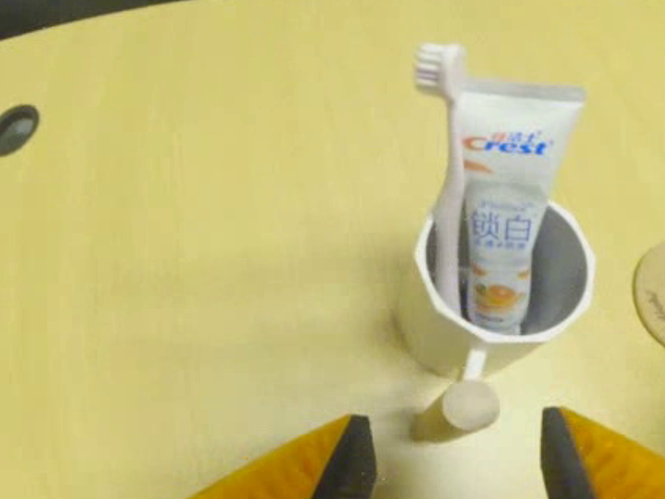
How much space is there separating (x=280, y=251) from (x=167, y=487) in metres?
0.18

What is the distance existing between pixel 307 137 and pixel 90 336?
215 mm

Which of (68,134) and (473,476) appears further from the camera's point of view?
(68,134)

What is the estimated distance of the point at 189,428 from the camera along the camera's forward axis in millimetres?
270

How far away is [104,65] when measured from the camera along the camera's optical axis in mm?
386

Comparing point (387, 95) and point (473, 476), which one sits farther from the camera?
point (387, 95)

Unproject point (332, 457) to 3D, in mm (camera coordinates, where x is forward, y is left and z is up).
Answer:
(121, 3, -61)

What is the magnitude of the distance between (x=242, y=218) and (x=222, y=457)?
0.17m

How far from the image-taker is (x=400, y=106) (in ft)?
1.20

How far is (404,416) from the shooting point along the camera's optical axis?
27.2 cm

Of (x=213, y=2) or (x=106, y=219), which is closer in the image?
(x=106, y=219)

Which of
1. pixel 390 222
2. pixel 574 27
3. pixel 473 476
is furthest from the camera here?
pixel 574 27

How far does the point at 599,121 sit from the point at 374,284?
245 millimetres

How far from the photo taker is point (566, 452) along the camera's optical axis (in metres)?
0.11

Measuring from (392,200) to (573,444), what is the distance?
241mm

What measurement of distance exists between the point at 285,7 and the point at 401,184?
0.23m

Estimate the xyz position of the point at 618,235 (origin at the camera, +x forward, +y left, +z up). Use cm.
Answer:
(31.7, -20.2, 0.8)

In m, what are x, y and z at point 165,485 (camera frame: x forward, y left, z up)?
(0.255, 0.105, -0.155)

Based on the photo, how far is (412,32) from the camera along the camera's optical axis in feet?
1.31

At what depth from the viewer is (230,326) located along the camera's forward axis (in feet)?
0.97

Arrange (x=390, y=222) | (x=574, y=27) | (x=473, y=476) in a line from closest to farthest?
(x=473, y=476) < (x=390, y=222) < (x=574, y=27)

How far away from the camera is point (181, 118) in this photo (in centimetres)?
36.1

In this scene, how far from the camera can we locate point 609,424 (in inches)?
10.25
